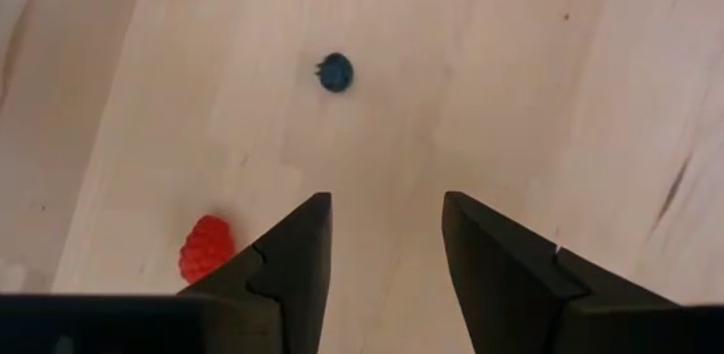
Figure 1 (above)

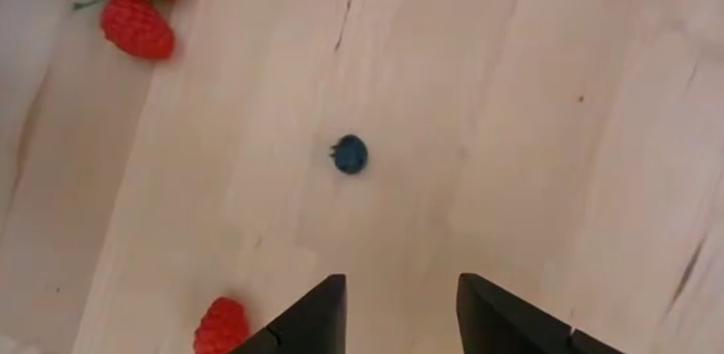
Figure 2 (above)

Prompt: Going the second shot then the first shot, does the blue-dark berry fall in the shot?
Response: No.

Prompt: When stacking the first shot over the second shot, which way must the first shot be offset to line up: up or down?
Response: Down.

